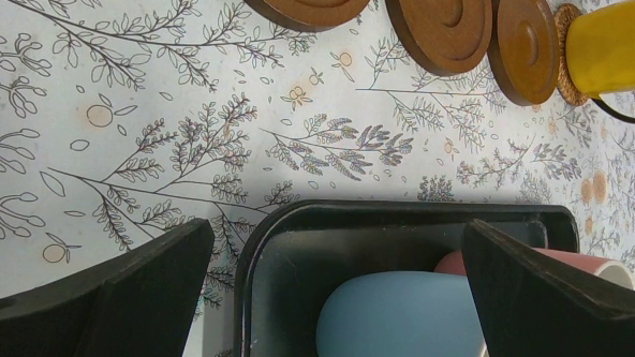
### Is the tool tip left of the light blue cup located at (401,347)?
Yes

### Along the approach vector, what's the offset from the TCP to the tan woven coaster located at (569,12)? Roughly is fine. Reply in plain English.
The remaining forward travel before the fingers are even with the tan woven coaster is 13 inches.

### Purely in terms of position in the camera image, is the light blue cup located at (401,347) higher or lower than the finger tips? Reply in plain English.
In the camera image, the light blue cup located at (401,347) appears lower than the finger tips.

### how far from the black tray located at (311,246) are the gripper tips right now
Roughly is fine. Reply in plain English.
Measured at the fingertips, my distance to the black tray is 3 inches.

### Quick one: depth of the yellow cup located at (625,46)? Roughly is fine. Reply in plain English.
The estimated depth of the yellow cup located at (625,46) from the camera is 15 inches.

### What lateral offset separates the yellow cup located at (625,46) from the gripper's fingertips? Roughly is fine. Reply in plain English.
To be in line with the yellow cup located at (625,46), the fingertips should slide 10 inches right.

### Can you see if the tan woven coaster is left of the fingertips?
No

